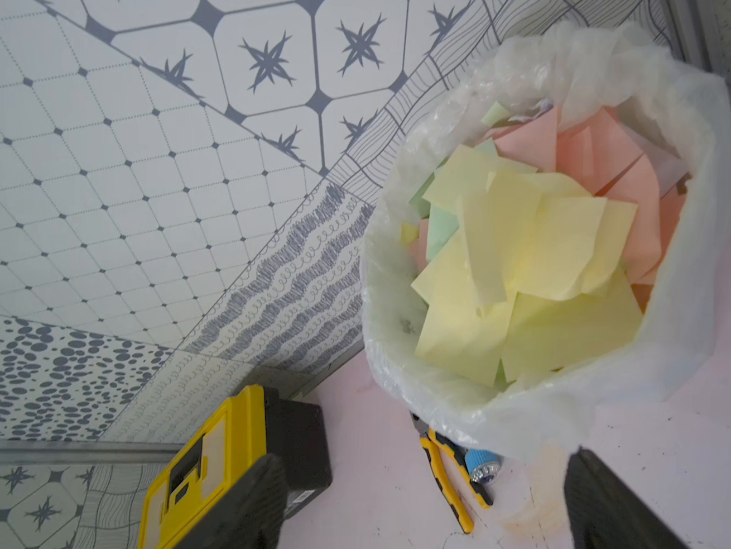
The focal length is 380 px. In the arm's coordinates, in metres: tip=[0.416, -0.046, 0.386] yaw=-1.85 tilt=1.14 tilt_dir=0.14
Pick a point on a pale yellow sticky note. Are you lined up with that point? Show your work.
Pale yellow sticky note: at (557, 249)
Where the gripper would land if lowered straight down: (696, 489)
Offset right in the image ~ 0.015 m, after correcting for the viewing angle (in raw pixels, the point is left of the landing spot)
Offset up in the image ~ 0.097 m
Image right, in the arm's axes = (cos(yaw), sin(yaw)) = (cos(-1.85), sin(-1.85)) = (-0.276, -0.961)
Image up, in the arm's axes = (-sin(yaw), cos(yaw)) = (0.961, -0.276)
Move = offset right * image right + offset up * image up = 0.015 * (-0.276, -0.961) + 0.097 * (0.961, -0.276) = (0.089, -0.041) m
Goal = tip + move = (0.416, -0.046) + (0.089, -0.041) = (0.505, -0.087) m
Length of the move = sqrt(0.089**2 + (-0.041)**2) = 0.098 m
Lined up (within 0.02 m)? 0.098 >= 0.02, so no
